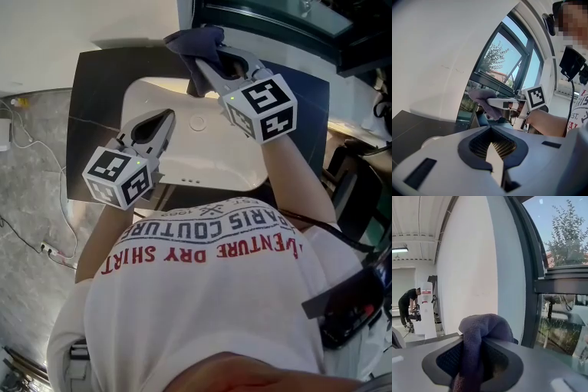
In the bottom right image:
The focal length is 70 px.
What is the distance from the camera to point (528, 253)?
0.39m

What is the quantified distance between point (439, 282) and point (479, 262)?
1.81m

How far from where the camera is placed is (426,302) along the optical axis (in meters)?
1.20

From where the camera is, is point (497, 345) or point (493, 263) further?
point (493, 263)

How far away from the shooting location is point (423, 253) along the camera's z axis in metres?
2.32

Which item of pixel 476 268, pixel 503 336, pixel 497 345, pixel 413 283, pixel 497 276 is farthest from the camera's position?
pixel 413 283

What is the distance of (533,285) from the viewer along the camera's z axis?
40.3 cm

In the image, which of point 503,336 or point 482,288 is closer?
point 503,336

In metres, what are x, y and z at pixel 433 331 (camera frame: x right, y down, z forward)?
(-1.212, 0.830, 1.203)

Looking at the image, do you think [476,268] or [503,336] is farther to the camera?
[476,268]

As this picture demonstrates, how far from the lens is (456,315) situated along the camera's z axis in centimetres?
60.9

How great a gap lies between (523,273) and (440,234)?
2.57 meters

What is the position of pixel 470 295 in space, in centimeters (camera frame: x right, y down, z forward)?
(-10.0, 0.4, 38.1)

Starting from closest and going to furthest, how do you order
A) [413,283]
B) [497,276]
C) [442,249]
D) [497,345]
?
[497,345] < [497,276] < [442,249] < [413,283]

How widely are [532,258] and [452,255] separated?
0.76 metres

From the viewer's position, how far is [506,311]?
272 millimetres

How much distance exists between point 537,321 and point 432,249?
12.478 ft

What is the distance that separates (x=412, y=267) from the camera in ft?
7.89

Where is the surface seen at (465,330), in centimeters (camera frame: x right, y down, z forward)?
(-3.1, 4.9, 8.8)

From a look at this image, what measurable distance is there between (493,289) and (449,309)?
0.81m

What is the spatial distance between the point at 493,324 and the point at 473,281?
0.29m

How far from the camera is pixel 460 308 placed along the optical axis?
1.645 ft

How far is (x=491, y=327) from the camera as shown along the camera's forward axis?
0.10 meters
